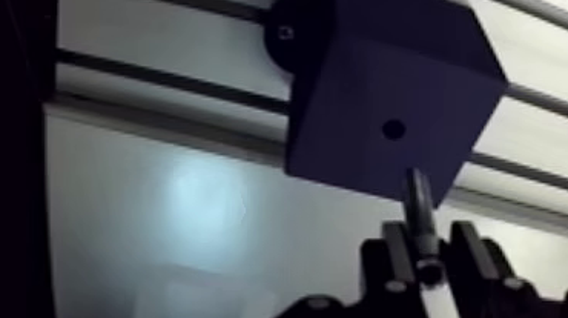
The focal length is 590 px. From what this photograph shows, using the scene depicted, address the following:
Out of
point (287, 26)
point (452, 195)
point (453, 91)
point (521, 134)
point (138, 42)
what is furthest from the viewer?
point (452, 195)

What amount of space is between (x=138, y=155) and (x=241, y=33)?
9.7cm

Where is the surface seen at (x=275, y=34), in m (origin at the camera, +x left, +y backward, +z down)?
(0.004, -0.283, -0.061)

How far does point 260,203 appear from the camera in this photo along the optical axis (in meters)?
0.355

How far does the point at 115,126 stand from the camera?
1.064 feet

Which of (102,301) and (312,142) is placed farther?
(102,301)

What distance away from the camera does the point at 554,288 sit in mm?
396

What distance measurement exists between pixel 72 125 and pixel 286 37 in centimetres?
13.4

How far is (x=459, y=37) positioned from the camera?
0.804 feet

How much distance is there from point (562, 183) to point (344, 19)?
0.211m

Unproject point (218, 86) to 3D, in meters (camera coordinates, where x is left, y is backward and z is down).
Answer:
(0.036, -0.325, -0.040)

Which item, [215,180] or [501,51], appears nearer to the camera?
[501,51]

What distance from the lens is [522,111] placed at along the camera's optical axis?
313 mm

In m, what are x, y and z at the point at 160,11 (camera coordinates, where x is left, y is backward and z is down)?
(0.063, -0.290, -0.075)

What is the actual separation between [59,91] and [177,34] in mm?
83

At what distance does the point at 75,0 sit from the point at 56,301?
251 mm

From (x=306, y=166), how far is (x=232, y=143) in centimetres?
8.6

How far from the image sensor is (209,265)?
0.393m

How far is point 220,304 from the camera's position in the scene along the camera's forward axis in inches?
16.55

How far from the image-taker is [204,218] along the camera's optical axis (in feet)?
1.197

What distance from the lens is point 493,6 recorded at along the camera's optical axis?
0.276 m

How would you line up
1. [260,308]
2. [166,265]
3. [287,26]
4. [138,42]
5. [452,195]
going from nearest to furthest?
[287,26] < [138,42] < [452,195] < [166,265] < [260,308]
